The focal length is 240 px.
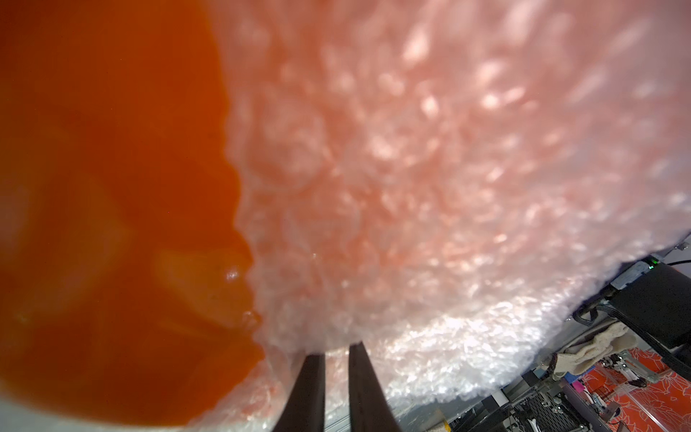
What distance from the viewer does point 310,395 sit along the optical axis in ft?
0.215

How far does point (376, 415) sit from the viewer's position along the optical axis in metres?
0.059

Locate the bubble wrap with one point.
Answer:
[448, 168]
